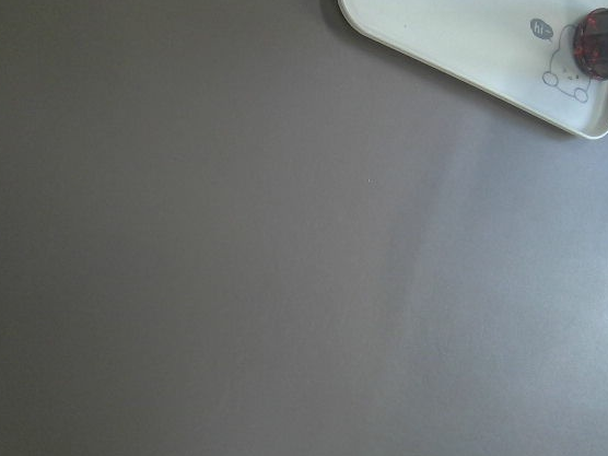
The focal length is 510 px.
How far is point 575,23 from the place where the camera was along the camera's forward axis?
1.648 ft

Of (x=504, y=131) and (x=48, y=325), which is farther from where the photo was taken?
(x=504, y=131)

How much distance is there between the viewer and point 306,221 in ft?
1.291

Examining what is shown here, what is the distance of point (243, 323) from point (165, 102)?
0.166 meters

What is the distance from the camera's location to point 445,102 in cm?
44.2

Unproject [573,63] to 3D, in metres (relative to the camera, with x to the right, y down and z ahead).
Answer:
(0.263, -0.160, 0.503)

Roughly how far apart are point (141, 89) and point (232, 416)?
24.1 cm

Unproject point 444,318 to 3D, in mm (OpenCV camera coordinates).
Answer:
(124, 80, 448)

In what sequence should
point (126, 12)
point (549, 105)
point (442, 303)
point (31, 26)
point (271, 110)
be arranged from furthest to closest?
point (549, 105)
point (442, 303)
point (271, 110)
point (126, 12)
point (31, 26)

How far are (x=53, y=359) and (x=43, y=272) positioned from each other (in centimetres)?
5.7

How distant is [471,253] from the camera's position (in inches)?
18.06

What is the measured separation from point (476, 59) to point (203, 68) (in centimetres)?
24.4

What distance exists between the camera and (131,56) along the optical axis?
34.0cm

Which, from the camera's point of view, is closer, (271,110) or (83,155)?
(83,155)

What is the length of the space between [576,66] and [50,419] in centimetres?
54.7

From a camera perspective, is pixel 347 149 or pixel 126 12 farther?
pixel 347 149

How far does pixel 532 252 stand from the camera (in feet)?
1.600

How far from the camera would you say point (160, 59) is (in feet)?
1.139

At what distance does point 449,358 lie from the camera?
452 millimetres

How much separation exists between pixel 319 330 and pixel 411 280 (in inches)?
3.68

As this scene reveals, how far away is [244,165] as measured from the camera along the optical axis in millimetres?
372

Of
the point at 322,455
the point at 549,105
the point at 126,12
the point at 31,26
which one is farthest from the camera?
the point at 549,105

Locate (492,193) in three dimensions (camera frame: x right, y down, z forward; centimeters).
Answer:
(17.2, -3.2, 46.7)
